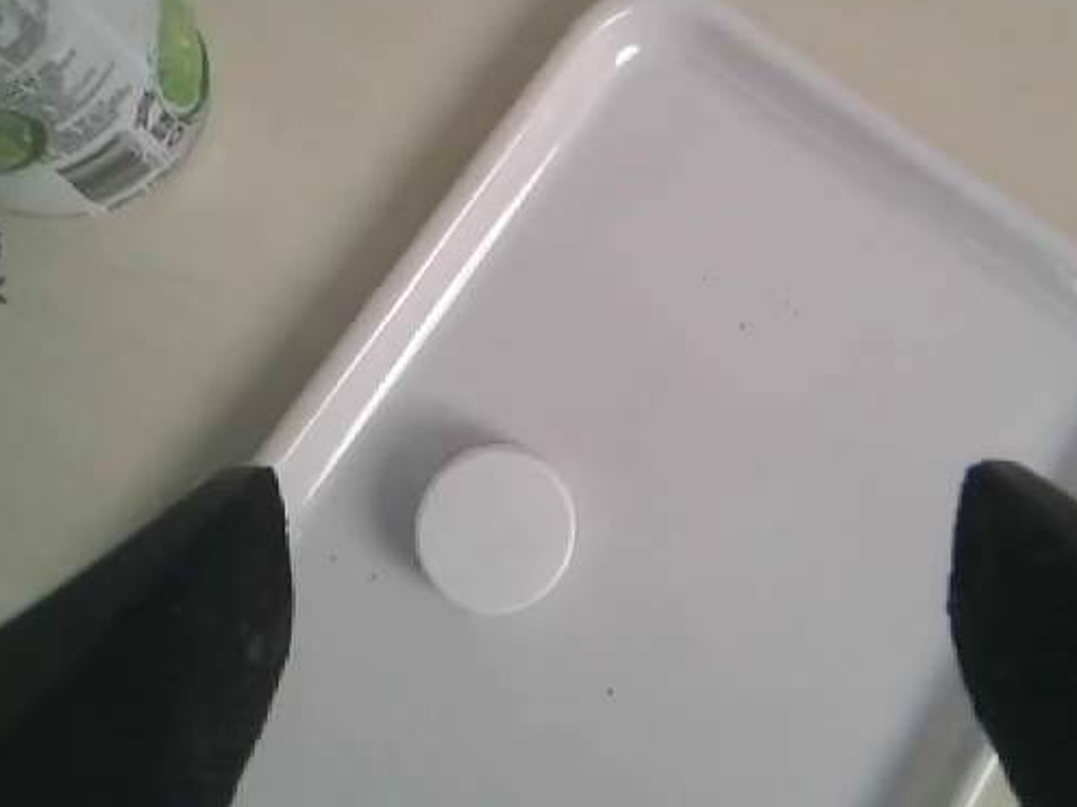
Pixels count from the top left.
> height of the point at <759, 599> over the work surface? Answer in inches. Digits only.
0.0
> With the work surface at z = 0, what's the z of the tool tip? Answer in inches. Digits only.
6.4
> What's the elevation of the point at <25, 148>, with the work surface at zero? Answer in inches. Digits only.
2.3
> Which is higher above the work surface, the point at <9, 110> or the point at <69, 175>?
point at <9, 110>
